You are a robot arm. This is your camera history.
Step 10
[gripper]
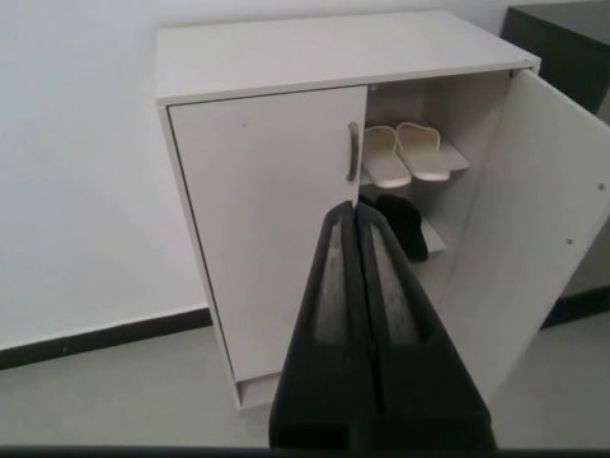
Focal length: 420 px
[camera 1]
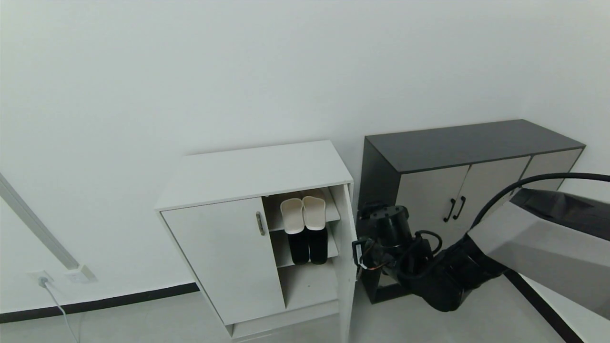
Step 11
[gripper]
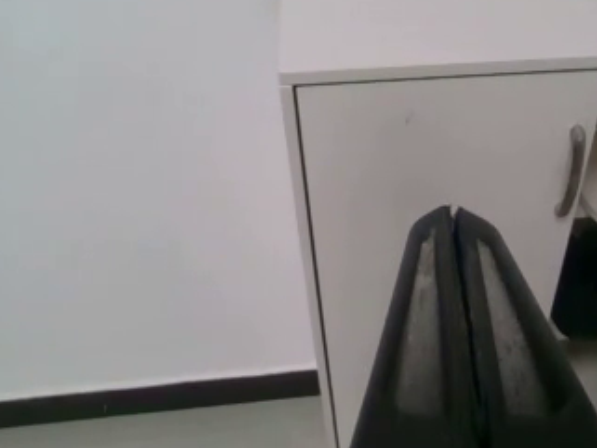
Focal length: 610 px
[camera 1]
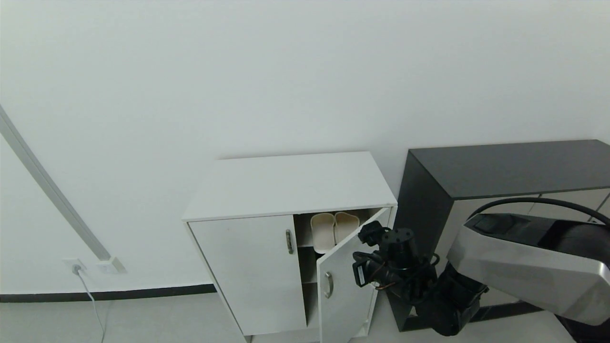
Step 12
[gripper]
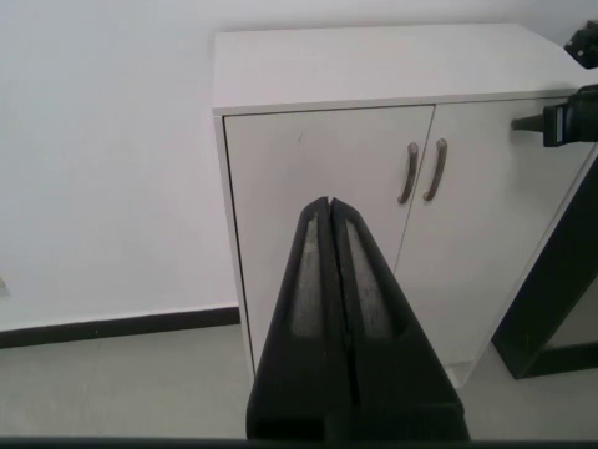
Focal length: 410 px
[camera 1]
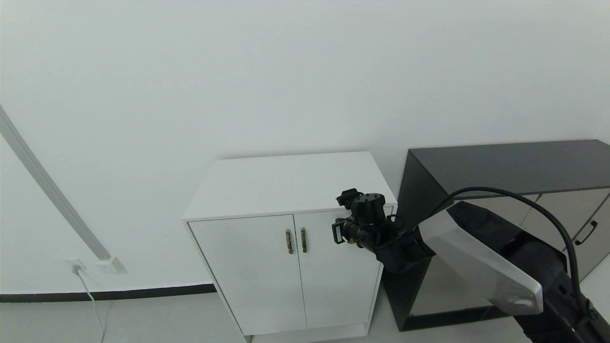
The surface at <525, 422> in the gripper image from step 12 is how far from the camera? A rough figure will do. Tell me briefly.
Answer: Around 1015 mm.
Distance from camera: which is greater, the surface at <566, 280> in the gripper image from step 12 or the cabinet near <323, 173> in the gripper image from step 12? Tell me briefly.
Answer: The farther one is the surface at <566, 280> in the gripper image from step 12.
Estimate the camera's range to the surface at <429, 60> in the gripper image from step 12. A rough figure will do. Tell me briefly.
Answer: Around 563 mm.
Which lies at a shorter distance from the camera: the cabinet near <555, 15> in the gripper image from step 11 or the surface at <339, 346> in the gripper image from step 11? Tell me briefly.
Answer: The closer one is the cabinet near <555, 15> in the gripper image from step 11.
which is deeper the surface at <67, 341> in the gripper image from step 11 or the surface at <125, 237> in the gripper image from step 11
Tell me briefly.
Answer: I'd go with the surface at <67, 341> in the gripper image from step 11.
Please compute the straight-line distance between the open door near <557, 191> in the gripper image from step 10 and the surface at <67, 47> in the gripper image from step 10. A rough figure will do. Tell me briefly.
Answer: roughly 798 mm
